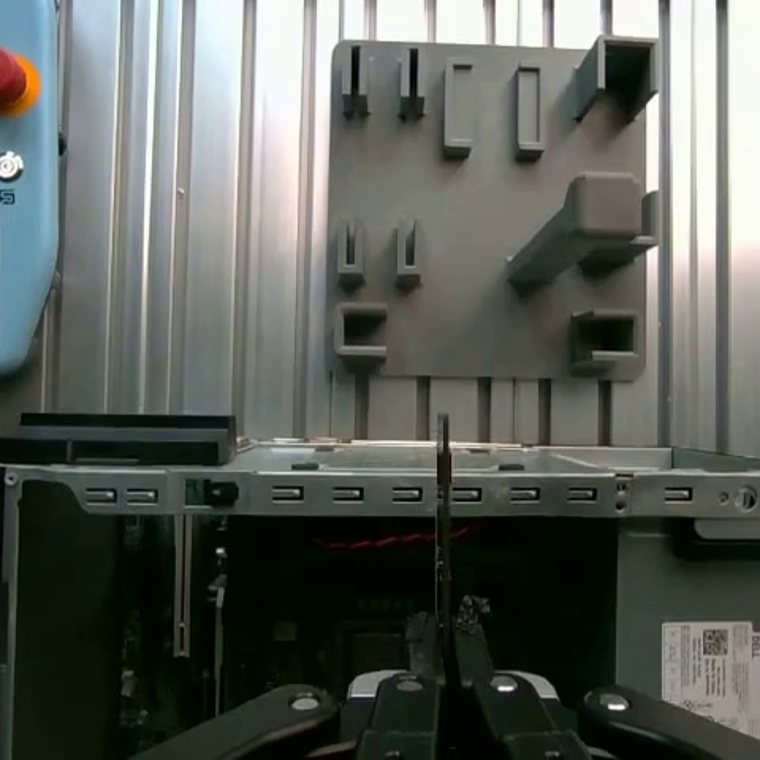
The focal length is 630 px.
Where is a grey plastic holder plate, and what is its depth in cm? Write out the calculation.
Position in the image: (456, 159)
Edge pixels: (485, 375), (490, 46)
Size in the image = sqrt((490 - 485)^2 + (375 - 46)^2) = 329 px
True size: about 21.6 cm
Depth = focal length * true size / size in the image = 630 * 21.6 / 329 = 41.4 cm
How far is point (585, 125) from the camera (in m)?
0.409
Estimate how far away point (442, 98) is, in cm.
40.5
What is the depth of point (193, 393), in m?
0.400
